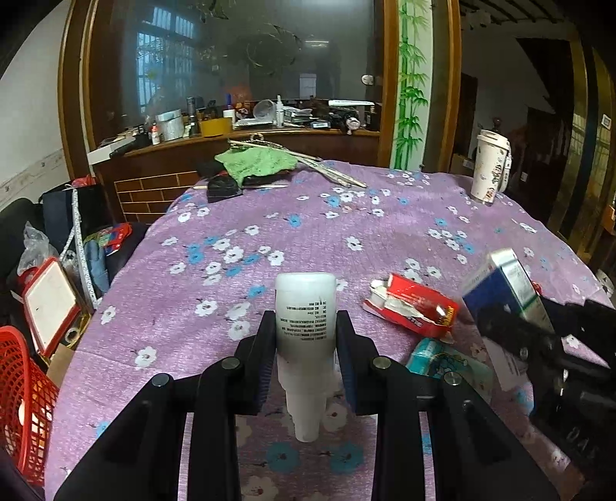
Input: Depth ordering question: pixel (302,357) in front of pixel (166,383) relative to the camera?
Output: Nope.
Input: Is pixel (215,89) at less than 50 inches from the camera?
Output: Yep.
Input: Judging by depth only, is pixel (191,383) nearer to the viewer than pixel (424,113)?
Output: Yep.
Input: Pixel (445,152) closer than 50 inches to the lens?
Output: Yep.
Input: From this vantage point, how far off is pixel (379,117) (inches)? A rough figure will do. Spell it out.
Output: Twenty-six inches.
